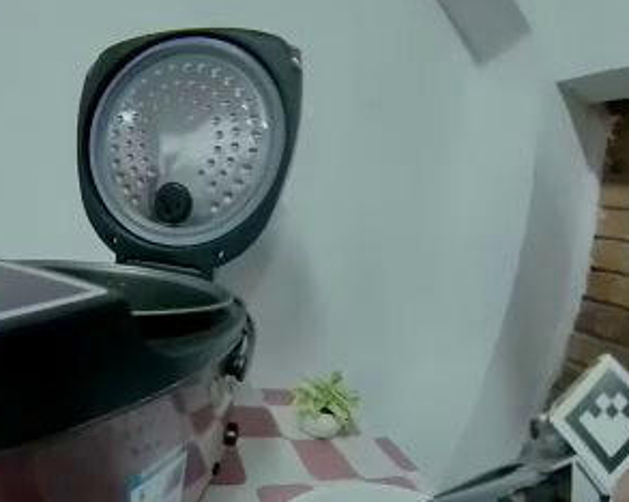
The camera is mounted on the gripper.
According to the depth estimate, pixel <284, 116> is 33.8 cm from the camera.
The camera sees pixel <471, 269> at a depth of 59.8 cm.
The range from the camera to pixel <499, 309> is 52.5 cm.
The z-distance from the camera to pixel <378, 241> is 59.5 cm.
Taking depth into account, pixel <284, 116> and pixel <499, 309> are 44.2 cm apart.
